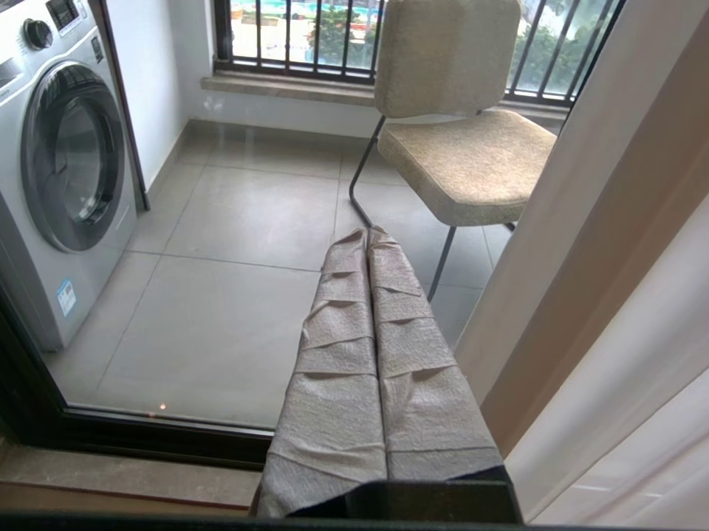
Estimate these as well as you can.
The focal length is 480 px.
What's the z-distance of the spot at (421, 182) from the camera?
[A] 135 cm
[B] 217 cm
A
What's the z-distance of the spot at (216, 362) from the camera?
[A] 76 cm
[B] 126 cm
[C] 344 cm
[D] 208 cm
B
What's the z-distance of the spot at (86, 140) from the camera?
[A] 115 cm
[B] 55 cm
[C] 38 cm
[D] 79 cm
A
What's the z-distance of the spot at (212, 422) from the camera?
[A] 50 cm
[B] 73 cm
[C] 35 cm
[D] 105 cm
D
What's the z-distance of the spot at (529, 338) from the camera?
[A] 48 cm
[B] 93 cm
A
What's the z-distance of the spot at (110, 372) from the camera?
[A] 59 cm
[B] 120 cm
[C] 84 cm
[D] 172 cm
B
